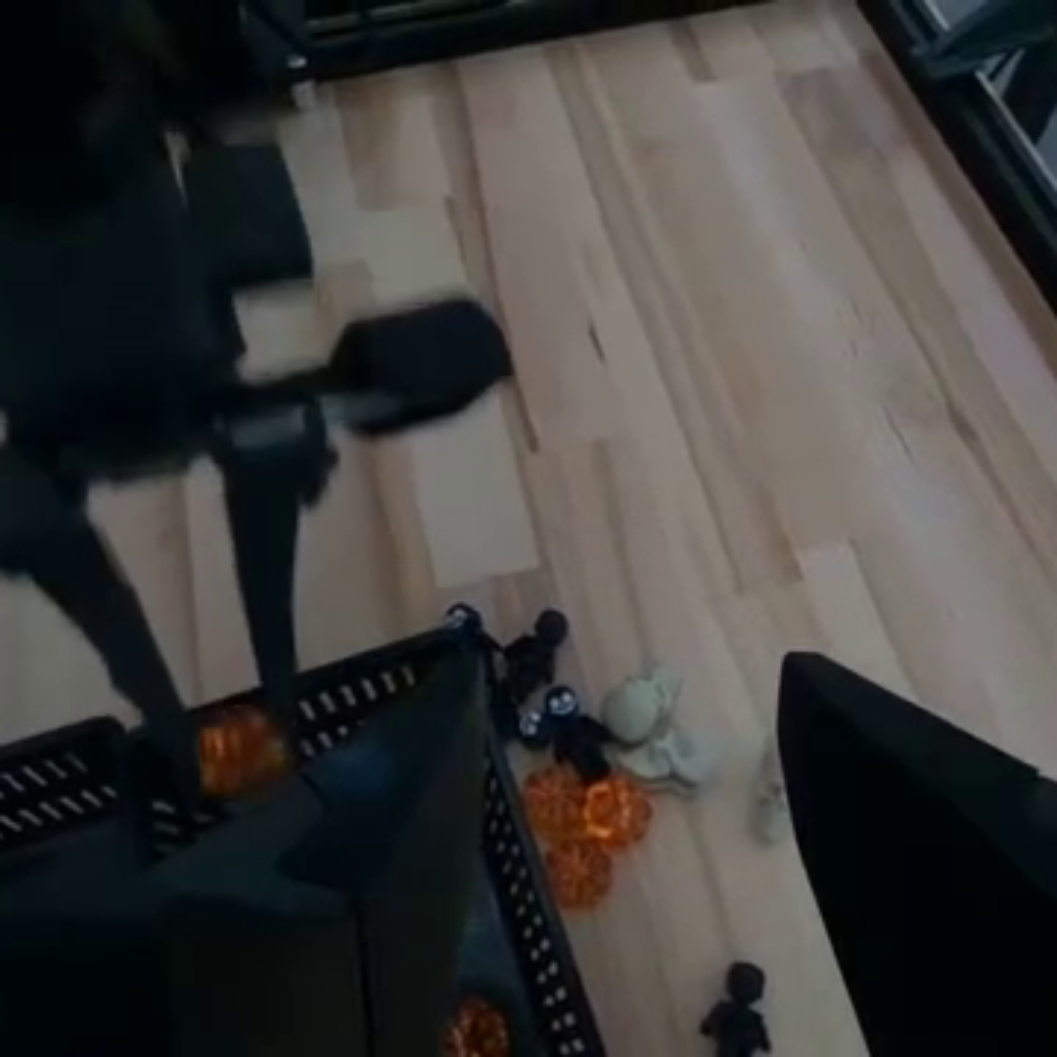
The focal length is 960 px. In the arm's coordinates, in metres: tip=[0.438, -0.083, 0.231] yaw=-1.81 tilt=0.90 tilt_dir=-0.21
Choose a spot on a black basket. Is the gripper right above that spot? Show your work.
Black basket: at (16, 817)
Where the gripper would land: (586, 962)
Error right in the picture: about -0.188 m
Error up in the picture: about 0.040 m
Picture right, in the arm's axes = (cos(yaw), sin(yaw)) = (cos(-1.81), sin(-1.81)) = (-0.237, -0.972)
Picture up, in the arm's axes = (-sin(yaw), cos(yaw)) = (0.972, -0.237)
Move = error right * picture right + error up * picture up = -0.188 * (-0.237, -0.972) + 0.040 * (0.972, -0.237) = (0.083, 0.173) m
New position = tip + move = (0.438, -0.083) + (0.083, 0.173) = (0.521, 0.090) m
Length of the move = sqrt(0.083^2 + 0.173^2) = 0.192 m
Lined up (within 0.02 m)? 0.192 >= 0.02, so no
